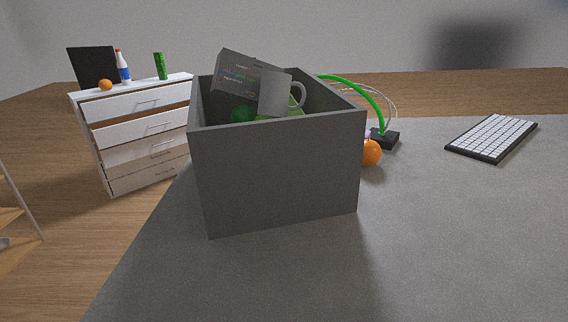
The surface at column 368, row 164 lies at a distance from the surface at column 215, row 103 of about four hundred forty-five millimetres.
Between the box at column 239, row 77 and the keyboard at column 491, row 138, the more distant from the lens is the keyboard.
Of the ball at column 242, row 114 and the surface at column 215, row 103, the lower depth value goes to the ball at column 242, row 114.
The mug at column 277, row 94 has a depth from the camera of six hundred twenty-two millimetres.
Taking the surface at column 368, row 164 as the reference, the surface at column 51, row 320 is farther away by five hundred forty-six millimetres.
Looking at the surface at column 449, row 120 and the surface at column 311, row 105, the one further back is the surface at column 449, row 120.
